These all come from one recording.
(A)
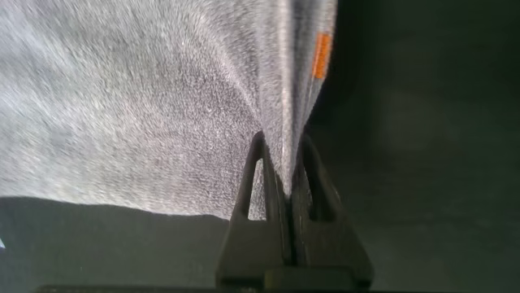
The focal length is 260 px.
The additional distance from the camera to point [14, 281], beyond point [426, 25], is 17.7 centimetres.
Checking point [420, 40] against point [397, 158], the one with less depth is point [420, 40].
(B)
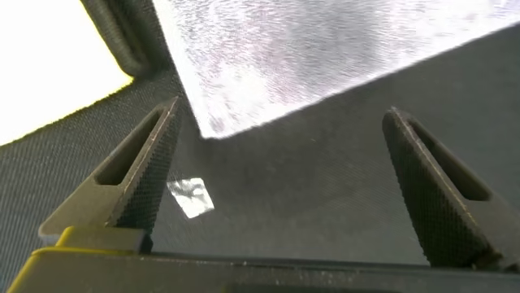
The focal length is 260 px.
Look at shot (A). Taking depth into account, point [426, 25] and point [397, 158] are 6.6 centimetres apart.
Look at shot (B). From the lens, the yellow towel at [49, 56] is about 11.0 centimetres away.
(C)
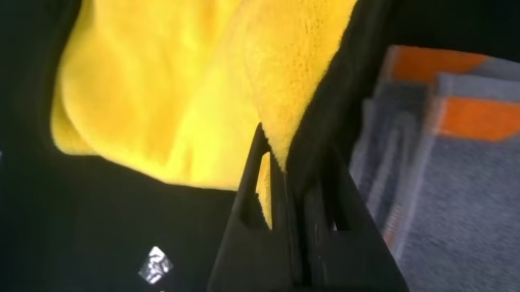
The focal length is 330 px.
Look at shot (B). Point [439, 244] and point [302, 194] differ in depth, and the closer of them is point [439, 244].
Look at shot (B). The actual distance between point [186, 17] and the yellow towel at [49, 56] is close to 6.0 centimetres.
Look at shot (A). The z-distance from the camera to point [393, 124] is 13.6 centimetres.
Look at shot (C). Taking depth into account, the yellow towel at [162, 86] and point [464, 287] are 23.4 centimetres apart.
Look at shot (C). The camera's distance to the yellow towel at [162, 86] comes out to 25.0 centimetres.
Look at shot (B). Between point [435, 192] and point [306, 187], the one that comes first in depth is point [435, 192].
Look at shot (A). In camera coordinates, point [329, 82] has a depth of 13.4 centimetres.
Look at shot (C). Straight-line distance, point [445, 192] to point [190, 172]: 16.0 centimetres.
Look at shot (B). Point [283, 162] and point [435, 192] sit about 8.1 centimetres from each other.
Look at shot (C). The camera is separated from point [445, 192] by 18.5 centimetres.
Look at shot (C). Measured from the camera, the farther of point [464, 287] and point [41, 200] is point [41, 200].
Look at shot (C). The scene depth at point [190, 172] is 23.4 centimetres.
